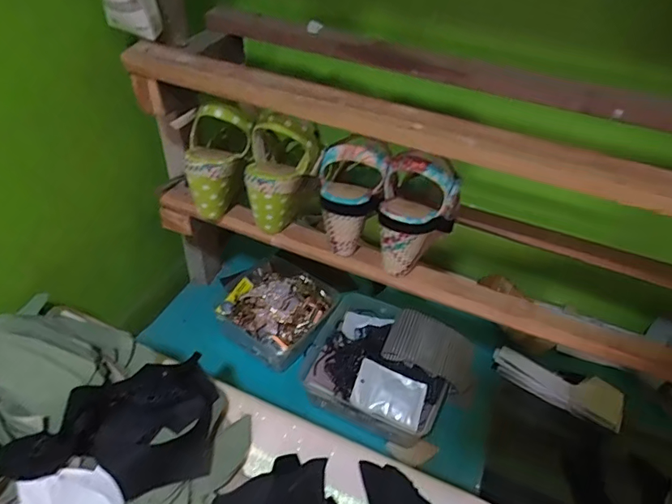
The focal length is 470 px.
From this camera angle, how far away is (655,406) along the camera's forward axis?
78.5 cm

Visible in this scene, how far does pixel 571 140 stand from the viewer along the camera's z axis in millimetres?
710

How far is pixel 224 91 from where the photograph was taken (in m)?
0.497

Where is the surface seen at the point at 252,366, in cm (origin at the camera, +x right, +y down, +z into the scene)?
(-13.2, 18.1, 74.3)

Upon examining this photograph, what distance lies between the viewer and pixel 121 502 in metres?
0.461

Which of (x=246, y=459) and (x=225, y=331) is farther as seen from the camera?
(x=225, y=331)

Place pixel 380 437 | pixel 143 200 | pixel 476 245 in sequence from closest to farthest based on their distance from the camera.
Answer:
pixel 380 437
pixel 143 200
pixel 476 245

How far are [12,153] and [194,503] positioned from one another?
0.439 meters

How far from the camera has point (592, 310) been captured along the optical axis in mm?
894

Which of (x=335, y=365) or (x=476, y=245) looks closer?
(x=335, y=365)

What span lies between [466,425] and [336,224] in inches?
14.75

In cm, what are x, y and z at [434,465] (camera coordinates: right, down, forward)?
(13.8, 30.1, 66.5)

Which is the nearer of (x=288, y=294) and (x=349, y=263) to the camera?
(x=349, y=263)

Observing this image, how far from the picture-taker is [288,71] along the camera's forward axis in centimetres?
82.9

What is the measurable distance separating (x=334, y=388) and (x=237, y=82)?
42.3cm

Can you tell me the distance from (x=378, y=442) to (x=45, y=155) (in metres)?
0.577

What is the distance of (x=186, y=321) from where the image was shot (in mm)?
802

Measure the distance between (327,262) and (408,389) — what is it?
0.717ft

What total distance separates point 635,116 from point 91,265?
742 mm

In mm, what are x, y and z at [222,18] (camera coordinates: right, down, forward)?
(-153, -316, 637)

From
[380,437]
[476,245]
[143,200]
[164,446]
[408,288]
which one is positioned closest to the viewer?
[164,446]

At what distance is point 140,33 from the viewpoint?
55.6 cm

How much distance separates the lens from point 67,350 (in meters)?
0.507
